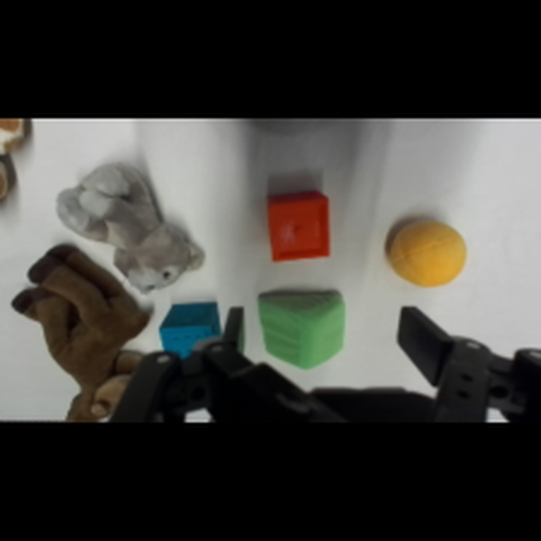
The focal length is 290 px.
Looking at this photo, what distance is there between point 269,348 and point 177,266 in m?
0.152

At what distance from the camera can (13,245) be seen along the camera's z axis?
0.334 m

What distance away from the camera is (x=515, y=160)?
0.305 metres

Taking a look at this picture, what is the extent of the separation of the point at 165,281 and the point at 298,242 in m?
0.141

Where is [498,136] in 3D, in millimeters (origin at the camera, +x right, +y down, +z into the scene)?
(231, -141, 297)

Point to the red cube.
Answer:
[298, 225]

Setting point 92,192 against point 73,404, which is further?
point 73,404

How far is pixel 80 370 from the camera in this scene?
1.095 feet

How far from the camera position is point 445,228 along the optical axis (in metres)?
0.291

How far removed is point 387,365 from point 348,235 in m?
0.198

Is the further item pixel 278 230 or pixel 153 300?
pixel 153 300

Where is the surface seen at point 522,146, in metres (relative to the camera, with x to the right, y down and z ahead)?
(0.259, -0.132, 0.300)

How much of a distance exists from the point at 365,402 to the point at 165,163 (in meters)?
0.301

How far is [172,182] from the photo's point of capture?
1.018 ft

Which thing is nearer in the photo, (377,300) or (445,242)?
(445,242)

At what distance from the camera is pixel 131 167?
29.3 centimetres

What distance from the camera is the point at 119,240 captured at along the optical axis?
28.2 centimetres

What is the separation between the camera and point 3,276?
34.8cm
